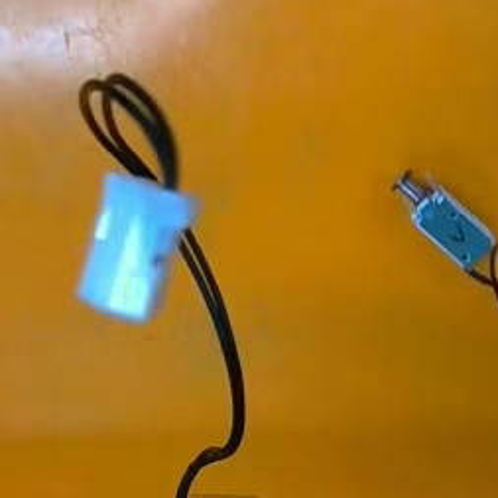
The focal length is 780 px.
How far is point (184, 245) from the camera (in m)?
0.212
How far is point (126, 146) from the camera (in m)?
0.207
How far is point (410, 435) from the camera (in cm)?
21.9
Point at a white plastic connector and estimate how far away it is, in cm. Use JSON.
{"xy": [134, 239], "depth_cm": 21.3}
